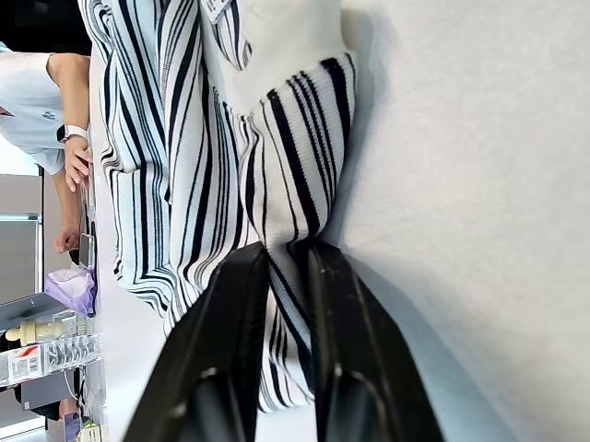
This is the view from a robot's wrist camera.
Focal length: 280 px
Please tell me whether the purple bag at pixel 69,287 or pixel 461,59 is farther from the camera.
1. pixel 461,59 2. the purple bag at pixel 69,287

2. the purple bag at pixel 69,287

The purple bag at pixel 69,287 and pixel 394,33: distance?
1. 0.097 m 2. 0.786 m 3. 0.391 m 4. 0.194 m

2. 0.786 m

I'm trying to figure out if pixel 277,375 or pixel 337,113 is closer to the camera. Which?
1. pixel 337,113 2. pixel 277,375

1. pixel 337,113

does pixel 394,33 sit further than 0.03 m away from the lens
1. No 2. Yes

2. Yes

